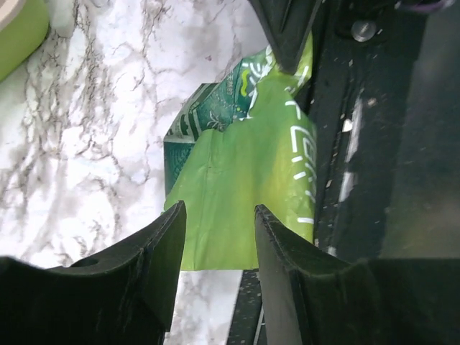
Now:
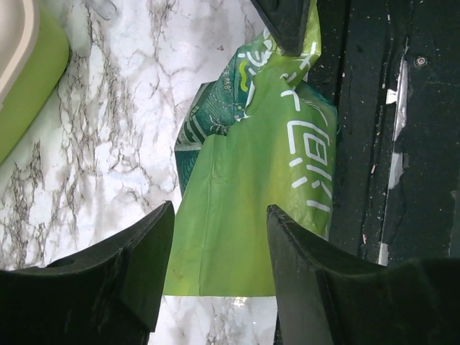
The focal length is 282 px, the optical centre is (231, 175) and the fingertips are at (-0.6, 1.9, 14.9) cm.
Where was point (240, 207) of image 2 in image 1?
[238, 193]
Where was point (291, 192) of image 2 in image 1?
[293, 183]
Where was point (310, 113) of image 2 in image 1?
[307, 123]
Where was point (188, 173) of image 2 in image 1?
[180, 163]
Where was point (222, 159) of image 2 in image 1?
[218, 152]
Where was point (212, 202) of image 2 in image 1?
[208, 188]
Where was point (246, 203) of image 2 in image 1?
[245, 190]
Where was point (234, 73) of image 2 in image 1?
[237, 79]
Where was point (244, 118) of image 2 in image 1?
[247, 118]
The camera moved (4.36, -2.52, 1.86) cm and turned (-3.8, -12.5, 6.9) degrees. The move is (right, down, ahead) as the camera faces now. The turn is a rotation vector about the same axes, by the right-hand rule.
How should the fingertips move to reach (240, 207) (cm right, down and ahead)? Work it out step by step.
In image 1: (238, 193)
Lens distortion: small
Corrected for the turn = (238, 193) rotated by (3.8, 12.5, -6.9) degrees = (302, 170)
Shift in x = 302 − 240 = 62 px
Pixels from centre = 302 − 231 = 71 px
Depth = (focal length × move right − pixels from centre × move ahead) / shift = (282 × 4.36 − 71 × 1.86) / 62 = (1229.52 − 132.06) / 62 = 1097.46 / 62 = 17.7 cm
Right of the camera = (x − centre x) × depth / focal length = (240 − 231) × 17.7 / 282 = 0.6 cm
Down from the camera = (y − centre y) × depth / focal length = (207 − 175) × 17.7 / 282 = 2.0 cm
From the fingertips = (right, down, depth) − fingertips = (0.6, 2.0, 17.7) − (-0.6, 1.9, 14.9) = (1.2, 0.1, 2.8) cm
Is that point where the fingertips would close? no
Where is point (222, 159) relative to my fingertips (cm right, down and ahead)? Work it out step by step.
In image 1: (218, 152)
Lens distortion: small
Corrected for the turn = (218, 152) rotated by (3.8, 12.5, -6.9) degrees = (276, 131)
Shift in x = 276 − 222 = 54 px
Pixels from centre = 276 − 231 = 45 px
Depth = (focal length × move right − pixels from centre × move ahead) / shift = (282 × 4.36 − 45 × 1.86) / 54 = (1229.52 − 83.7) / 54 = 1145.82 / 54 = 21.2 cm
Right of the camera = (x − centre x) × depth / focal length = (222 − 231) × 21.2 / 282 = -0.7 cm
Down from the camera = (y − centre y) × depth / focal length = (159 − 175) × 21.2 / 282 = -1.2 cm
From the fingertips = (right, down, depth) − fingertips = (-0.7, -1.2, 21.2) − (-0.6, 1.9, 14.9) = (-0.1, -3.1, 6.3) cm
Is that point where the fingertips would close? no
